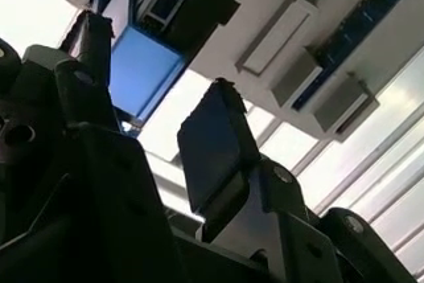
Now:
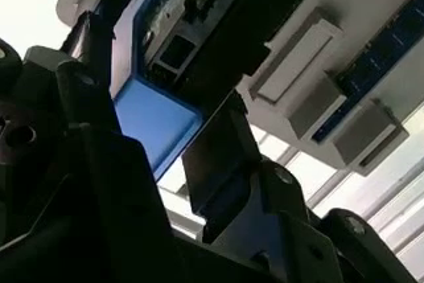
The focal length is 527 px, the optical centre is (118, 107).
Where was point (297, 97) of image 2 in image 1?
[279, 70]
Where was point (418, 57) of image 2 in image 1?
[387, 34]
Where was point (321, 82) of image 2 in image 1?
[301, 56]
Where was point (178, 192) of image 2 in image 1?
[172, 161]
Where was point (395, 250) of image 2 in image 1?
[373, 217]
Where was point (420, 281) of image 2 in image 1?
[397, 247]
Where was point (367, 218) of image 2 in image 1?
[347, 187]
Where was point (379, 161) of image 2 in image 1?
[354, 129]
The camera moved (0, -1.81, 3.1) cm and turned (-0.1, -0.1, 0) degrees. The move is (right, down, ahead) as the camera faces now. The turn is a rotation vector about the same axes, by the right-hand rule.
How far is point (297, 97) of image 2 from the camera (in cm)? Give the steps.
In image 1: (279, 70)
Lens distortion: small
Corrected for the turn = (279, 70) rotated by (0.1, 0.1, 0) degrees = (280, 69)
Shift in y = 69 - 97 = -28 px
Pixels from centre = 69 - 107 = -38 px
Depth = (focal length × move down - pixels from centre × move ahead) / shift = (527 × (-1.81) - (-38) × 3.1) / (-28) = (-953.87 - (-117.8)) / (-28) = -836.07 / (-28) = 29.9 cm
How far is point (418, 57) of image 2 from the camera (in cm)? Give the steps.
In image 1: (387, 34)
Lens distortion: small
Corrected for the turn = (387, 34) rotated by (0.1, 0.1, 0) degrees = (388, 33)
Shift in x = 388 - 418 = -30 px
Pixels from centre = 388 - 118 = 270 px
Depth = (focal length × move right - pixels from centre × move ahead) / shift = (527 × 0 - 270 × 3.1) / (-30) = (0 - 837) / (-30) = -837 / (-30) = 27.9 cm
